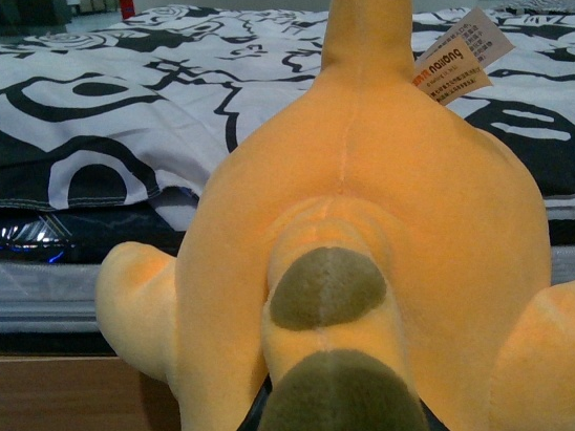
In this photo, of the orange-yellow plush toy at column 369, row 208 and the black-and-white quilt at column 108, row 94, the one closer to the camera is the orange-yellow plush toy.
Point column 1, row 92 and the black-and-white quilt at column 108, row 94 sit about 66 mm from each other.
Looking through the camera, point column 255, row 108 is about 286 mm away.
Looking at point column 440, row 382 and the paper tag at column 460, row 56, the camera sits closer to point column 440, row 382.
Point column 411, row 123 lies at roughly 135 mm from the camera.
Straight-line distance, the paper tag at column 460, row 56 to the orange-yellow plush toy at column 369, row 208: 78 mm.
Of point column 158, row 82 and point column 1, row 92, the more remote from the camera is point column 158, row 82.
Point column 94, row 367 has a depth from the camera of 258 mm.
